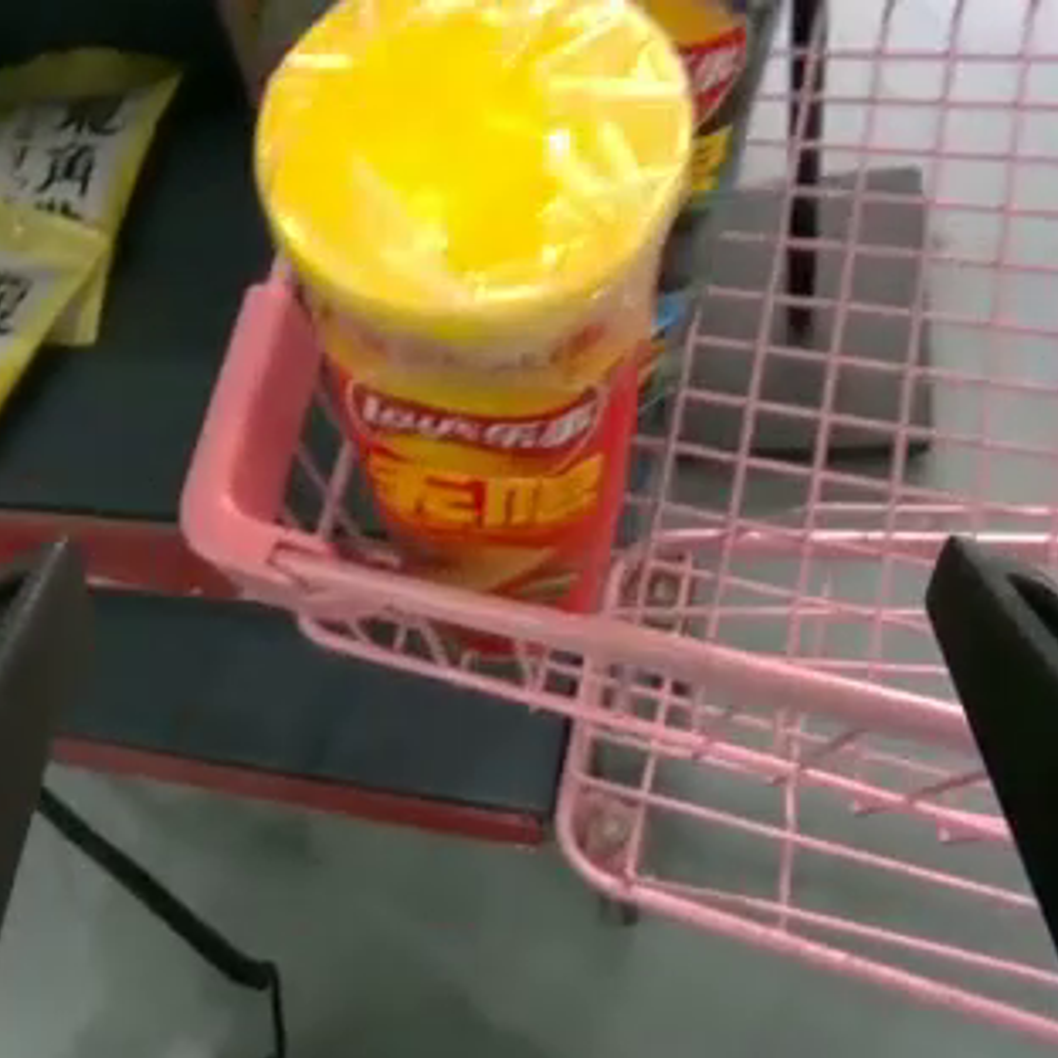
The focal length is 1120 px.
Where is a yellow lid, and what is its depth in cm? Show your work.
Pixel: (476, 120)
Edge pixels: (259, 171), (683, 171)
Apparent size = 683 - 259 = 424 px
Physical size ~ 6.5 cm
Depth = focal length * physical size / apparent size = 1120 * 6.5 / 424 = 17.2 cm
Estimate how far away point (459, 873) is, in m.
0.962
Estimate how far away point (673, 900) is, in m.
0.792
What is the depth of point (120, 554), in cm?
56.7
